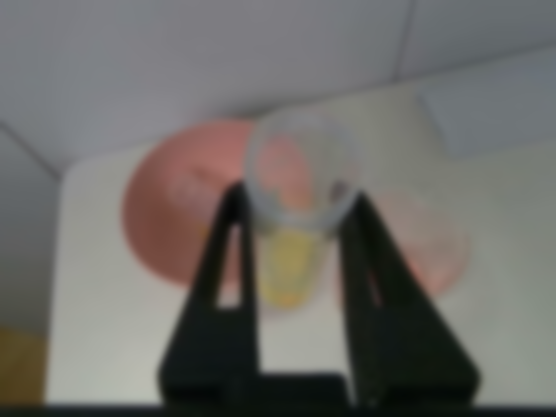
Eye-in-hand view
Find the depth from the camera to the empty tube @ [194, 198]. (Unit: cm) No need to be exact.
32 centimetres.
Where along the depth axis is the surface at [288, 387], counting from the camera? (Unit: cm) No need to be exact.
6 centimetres.
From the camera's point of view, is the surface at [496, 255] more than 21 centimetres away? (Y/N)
Y.
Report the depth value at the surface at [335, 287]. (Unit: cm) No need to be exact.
32 centimetres.
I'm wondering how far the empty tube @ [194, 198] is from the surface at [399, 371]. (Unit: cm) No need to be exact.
28 centimetres.
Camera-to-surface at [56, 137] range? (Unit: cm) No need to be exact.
37 centimetres.
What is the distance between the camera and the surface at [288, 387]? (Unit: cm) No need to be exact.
6 centimetres.
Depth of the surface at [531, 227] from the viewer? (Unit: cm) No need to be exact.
33 centimetres.
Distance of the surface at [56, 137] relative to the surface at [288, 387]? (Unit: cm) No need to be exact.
40 centimetres.
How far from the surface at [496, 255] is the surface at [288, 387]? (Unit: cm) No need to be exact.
32 centimetres.
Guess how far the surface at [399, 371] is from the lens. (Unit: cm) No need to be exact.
7 centimetres.
